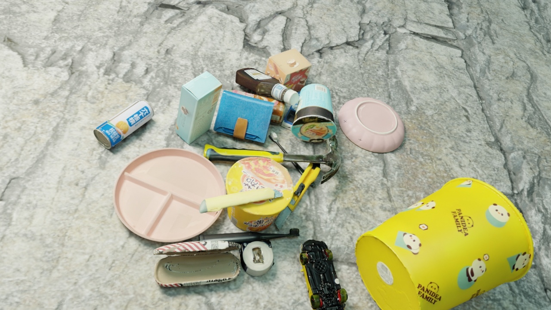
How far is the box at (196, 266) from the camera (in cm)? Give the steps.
Edges: (154, 268), (240, 262)
Physical size parallel to the image plane ≈ 16.2 cm
Apparent size = √((240 − 154)² + (268 − 262)²) = 86 px
Focal length ≈ 390 px
Depth = focal length × physical size ÷ apparent size = 390 × 16.2 ÷ 86 = 73.5 cm
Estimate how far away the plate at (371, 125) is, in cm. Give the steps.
Edges: (339, 125), (403, 125)
Physical size parallel to the image plane ≈ 17.7 cm
Apparent size = 403 − 339 = 64 px
Depth = focal length × physical size ÷ apparent size = 390 × 17.7 ÷ 64 = 107.9 cm
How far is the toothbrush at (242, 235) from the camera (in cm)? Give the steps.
Edges: (198, 240), (299, 233)
Physical size parallel to the image plane ≈ 20.9 cm
Apparent size = √((299 − 198)² + (240 − 233)²) = 101 px
Depth = focal length × physical size ÷ apparent size = 390 × 20.9 ÷ 101 = 80.7 cm
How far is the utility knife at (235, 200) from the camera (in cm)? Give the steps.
Edges: (199, 209), (281, 192)
Physical size parallel to the image plane ≈ 15.8 cm
Apparent size = √((281 − 199)² + (209 − 192)²) = 84 px
Depth = focal length × physical size ÷ apparent size = 390 × 15.8 ÷ 84 = 73.4 cm
